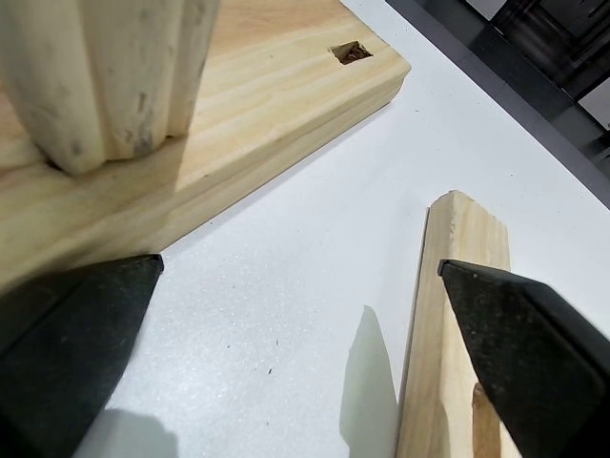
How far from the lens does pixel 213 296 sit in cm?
10.2

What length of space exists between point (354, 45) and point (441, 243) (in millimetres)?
131

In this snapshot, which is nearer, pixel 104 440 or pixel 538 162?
pixel 104 440

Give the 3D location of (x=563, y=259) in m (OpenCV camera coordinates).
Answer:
(0.186, 0.010, 0.207)

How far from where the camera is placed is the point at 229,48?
0.127 metres

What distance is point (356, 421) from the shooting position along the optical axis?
0.100 m

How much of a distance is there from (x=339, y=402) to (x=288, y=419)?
0.019 metres

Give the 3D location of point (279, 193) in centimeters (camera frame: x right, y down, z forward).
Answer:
(-1.1, -2.5, 13.6)

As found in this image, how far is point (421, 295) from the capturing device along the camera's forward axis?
13.4 centimetres

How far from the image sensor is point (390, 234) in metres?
0.150

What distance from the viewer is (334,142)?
16.7cm

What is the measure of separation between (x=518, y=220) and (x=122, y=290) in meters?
0.241

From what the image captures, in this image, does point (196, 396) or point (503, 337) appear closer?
point (503, 337)

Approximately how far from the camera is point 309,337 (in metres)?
0.107

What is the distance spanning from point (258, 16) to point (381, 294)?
15.2 cm

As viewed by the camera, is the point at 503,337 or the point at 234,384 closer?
the point at 503,337

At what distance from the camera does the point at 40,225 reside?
69 millimetres

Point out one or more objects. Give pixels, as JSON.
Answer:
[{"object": "loose leg", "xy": [432, 324]}]
